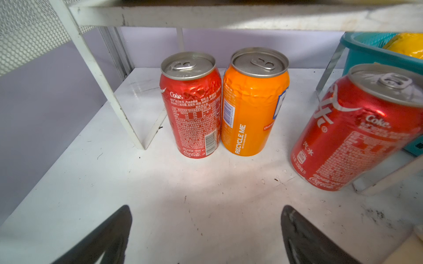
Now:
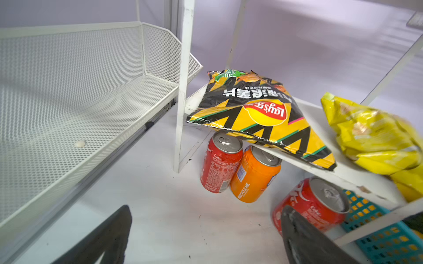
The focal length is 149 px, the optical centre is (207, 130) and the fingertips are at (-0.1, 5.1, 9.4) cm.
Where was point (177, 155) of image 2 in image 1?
[125, 120]
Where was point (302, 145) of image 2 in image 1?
out of view
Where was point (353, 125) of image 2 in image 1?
out of view
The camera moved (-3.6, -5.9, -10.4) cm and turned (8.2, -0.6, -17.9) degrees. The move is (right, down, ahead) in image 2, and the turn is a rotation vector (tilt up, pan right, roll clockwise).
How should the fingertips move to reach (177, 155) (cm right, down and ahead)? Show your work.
Same point in image 1: (125, 120)
Lens distortion: small
With the camera's turn undone = (125, 120) rotated by (-8.2, 0.6, 17.9) degrees = (132, 117)
Shift in x = 132 - 177 = -45 px
Pixels from centre = 132 - 207 = -75 px
Depth = (focal length * move right - pixels from centre * move ahead) / shift = (149 * (-3.6) - (-75) * (-10.4)) / (-45) = (-536.4 - 780) / (-45) = -1316.4 / (-45) = 29.3 cm
Right of the camera: about -5.9 cm
Down from the camera: about 4.7 cm
Offset = (right, down, depth) - fingertips = (-5.9, 4.7, 29.3) - (-0.1, 5.1, 9.4) = (-5.8, -0.4, 19.9) cm
Would closing now pinch that exact spot? no
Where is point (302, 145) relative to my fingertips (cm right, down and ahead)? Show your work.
Same point in image 1: out of view, so can't triangulate
Depth: about 16.9 cm
Right of the camera = (x - centre x) * depth / focal length = (302 - 207) * 16.9 / 149 = 10.8 cm
Down from the camera = (y - centre y) * depth / focal length = (145 - 130) * 16.9 / 149 = 1.7 cm
Offset = (right, down, depth) - fingertips = (10.8, 1.7, 16.9) - (-0.1, 5.1, 9.4) = (10.9, -3.4, 7.5) cm
Would closing now pinch that exact spot? no
